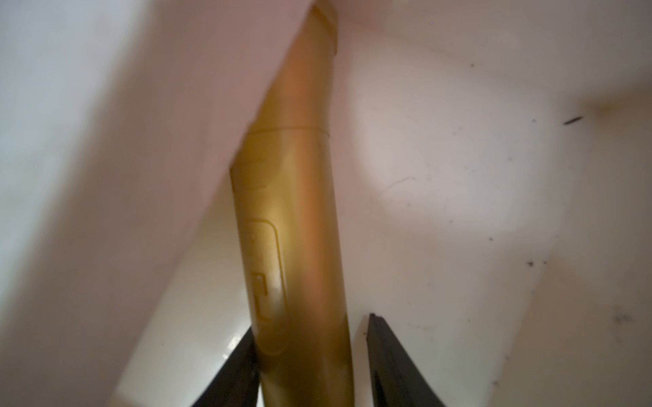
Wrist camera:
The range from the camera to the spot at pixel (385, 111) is 10 centimetres.
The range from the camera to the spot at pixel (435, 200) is 10 centimetres.
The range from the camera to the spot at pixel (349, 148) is 10 centimetres.
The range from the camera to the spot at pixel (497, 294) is 10 centimetres.
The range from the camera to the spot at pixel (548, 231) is 9 centimetres.
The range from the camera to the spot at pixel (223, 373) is 7 centimetres.
